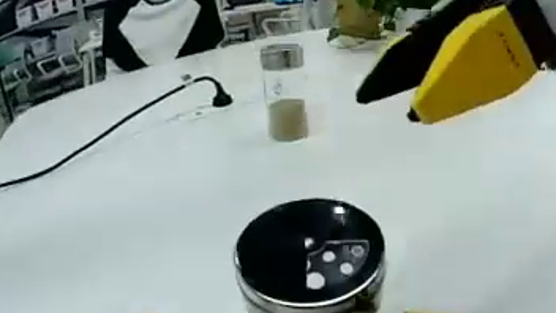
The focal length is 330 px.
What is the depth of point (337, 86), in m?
0.64
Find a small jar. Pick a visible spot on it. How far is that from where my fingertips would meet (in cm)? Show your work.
Where the fingertips would meet: pixel (284, 300), depth ≈ 12.4 cm
Small jar: pixel (285, 79), depth ≈ 40.9 cm
Forward = object depth - fingertip depth = 40.9 - 12.4 = 28.5 cm
Right of the fingertips ≈ -0.5 cm
Down from the fingertips ≈ -16.7 cm
Straight-line distance = √(forward² + right² + down²) = √(28.5² + (-0.5)² + (-16.7)²) = 33.0 cm
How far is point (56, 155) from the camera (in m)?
0.49
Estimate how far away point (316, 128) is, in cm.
47.8
